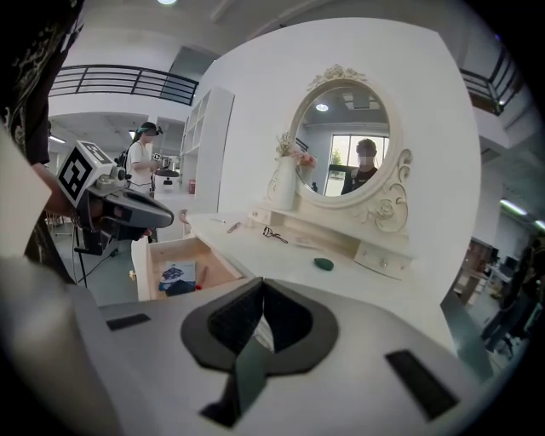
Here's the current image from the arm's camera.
How much distance separates the camera from point 285,141? 49.7 cm
Measure how far point 152,272 and point 324,152 are from each other. 82.6 cm
What's the depth of point 324,152 in this frame? 52.6 cm
Estimate the distance from the camera to point 314,180. 57.2 cm
How much distance separates the camera from point 165,126? 227.6 cm
